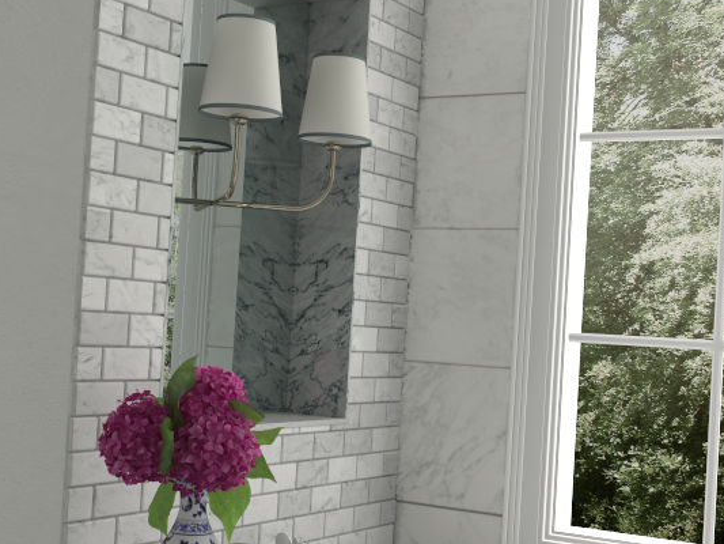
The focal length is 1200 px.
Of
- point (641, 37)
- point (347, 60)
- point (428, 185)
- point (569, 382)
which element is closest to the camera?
point (347, 60)

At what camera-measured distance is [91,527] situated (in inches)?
92.3

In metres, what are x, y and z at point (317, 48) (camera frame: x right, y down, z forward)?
(-0.12, -0.59, 3.20)

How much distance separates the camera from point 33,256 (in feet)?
7.83

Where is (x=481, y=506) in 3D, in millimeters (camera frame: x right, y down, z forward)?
(316, 620, 3158)

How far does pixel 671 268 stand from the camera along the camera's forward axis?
8134 mm

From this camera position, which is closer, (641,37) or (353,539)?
(353,539)

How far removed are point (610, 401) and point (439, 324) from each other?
5319 millimetres

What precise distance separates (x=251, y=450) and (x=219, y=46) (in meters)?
0.94

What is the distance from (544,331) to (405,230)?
1.62 ft

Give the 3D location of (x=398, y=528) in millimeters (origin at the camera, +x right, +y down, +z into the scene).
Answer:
(101, 704, 3291)

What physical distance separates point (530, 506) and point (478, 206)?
2.64 feet

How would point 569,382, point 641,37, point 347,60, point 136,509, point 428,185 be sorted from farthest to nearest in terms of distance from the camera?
point 641,37 > point 428,185 > point 569,382 > point 347,60 > point 136,509

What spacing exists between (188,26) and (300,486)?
1119 mm

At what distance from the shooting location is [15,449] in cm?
238

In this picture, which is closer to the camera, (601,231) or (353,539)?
(353,539)

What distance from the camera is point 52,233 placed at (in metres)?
2.36

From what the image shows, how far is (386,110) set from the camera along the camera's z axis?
321cm

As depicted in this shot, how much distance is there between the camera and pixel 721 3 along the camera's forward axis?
8071mm

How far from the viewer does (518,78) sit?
319 cm

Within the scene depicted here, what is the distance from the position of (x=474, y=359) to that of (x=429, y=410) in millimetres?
193

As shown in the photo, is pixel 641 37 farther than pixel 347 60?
Yes

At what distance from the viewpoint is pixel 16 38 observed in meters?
2.45
